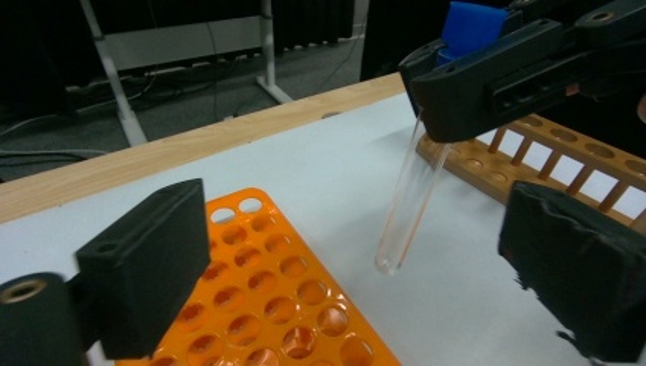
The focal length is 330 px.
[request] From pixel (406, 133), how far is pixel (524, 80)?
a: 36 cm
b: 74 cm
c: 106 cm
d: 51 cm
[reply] a: 36 cm
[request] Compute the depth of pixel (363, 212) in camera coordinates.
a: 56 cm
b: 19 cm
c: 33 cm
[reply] c: 33 cm
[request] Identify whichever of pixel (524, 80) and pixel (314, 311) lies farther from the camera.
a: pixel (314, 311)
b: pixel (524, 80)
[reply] a: pixel (314, 311)
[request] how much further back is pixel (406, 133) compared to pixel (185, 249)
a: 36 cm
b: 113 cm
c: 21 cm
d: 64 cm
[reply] a: 36 cm
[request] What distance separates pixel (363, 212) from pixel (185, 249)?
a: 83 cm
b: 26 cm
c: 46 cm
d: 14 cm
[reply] b: 26 cm
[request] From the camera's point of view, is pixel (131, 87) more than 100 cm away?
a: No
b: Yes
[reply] b: Yes
